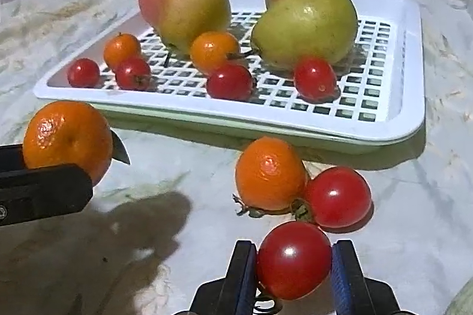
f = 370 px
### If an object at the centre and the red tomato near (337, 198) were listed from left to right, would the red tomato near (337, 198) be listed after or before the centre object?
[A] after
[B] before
A

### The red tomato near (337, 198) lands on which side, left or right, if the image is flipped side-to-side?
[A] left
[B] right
A

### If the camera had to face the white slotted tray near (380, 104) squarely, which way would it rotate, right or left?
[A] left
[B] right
B

